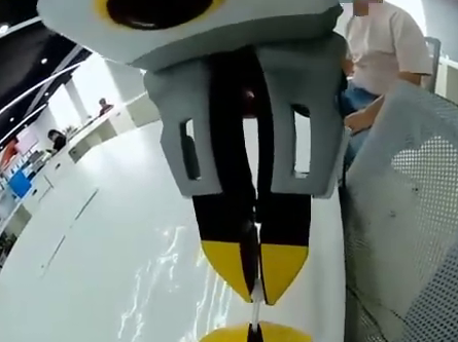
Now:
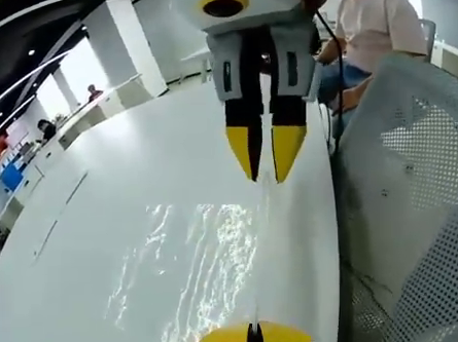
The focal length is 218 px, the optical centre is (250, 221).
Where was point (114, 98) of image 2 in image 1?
[125, 113]
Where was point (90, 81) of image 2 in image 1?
[101, 95]
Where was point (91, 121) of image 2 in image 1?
[101, 136]
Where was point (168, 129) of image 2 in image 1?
hidden
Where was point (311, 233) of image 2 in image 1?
[320, 258]
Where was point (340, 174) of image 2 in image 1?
[348, 198]
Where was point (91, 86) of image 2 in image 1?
[102, 100]
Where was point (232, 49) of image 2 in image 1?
moved
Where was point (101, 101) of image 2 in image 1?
[112, 115]
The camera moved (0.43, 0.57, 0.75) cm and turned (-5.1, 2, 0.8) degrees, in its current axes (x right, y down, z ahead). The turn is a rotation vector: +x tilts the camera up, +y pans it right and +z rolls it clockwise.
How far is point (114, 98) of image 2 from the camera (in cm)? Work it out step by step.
Match in image 1: (125, 113)
Lens distortion: too large to triangulate
Depth ≈ 258.0 cm
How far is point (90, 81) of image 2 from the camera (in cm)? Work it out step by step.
Match in image 1: (101, 95)
Lens distortion: too large to triangulate
Depth ≈ 340.9 cm
